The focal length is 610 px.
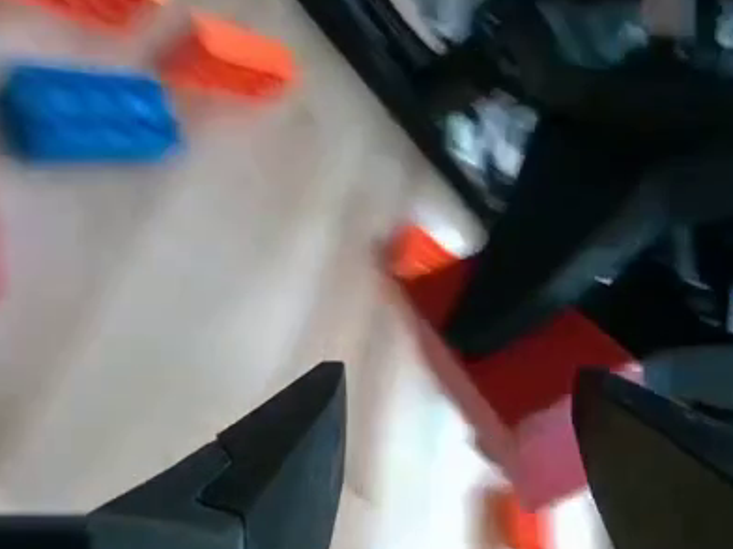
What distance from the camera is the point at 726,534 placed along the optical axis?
6.2cm

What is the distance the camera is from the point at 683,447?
70 millimetres

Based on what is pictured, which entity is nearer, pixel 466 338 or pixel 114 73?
pixel 466 338

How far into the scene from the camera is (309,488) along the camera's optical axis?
0.272ft

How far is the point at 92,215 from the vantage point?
24.6 centimetres

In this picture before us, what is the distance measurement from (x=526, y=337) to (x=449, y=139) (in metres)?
0.391

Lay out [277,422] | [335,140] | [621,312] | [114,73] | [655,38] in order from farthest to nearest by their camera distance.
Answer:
[335,140] > [114,73] > [621,312] > [655,38] > [277,422]

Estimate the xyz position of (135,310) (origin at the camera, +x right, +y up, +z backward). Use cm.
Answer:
(-9.1, -1.5, -24.6)

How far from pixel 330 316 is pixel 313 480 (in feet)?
0.836

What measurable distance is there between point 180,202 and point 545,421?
0.710 ft

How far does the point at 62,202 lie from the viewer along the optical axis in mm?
237

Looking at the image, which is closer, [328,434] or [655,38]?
[328,434]

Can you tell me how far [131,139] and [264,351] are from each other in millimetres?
110

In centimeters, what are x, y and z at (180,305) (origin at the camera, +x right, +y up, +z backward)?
(-7.9, -1.3, -26.4)

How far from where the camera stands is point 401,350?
383 mm

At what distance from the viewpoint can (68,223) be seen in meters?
0.236

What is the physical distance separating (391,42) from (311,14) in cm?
6.9

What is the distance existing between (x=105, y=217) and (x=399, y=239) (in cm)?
19.4

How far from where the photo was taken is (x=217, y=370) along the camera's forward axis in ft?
0.877

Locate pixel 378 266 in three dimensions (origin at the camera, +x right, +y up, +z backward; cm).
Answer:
(0.9, 0.5, -39.6)

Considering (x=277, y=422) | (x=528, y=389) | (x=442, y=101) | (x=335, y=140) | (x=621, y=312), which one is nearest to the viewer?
(x=277, y=422)

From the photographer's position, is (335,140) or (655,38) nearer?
(655,38)

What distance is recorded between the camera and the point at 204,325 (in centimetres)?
27.0
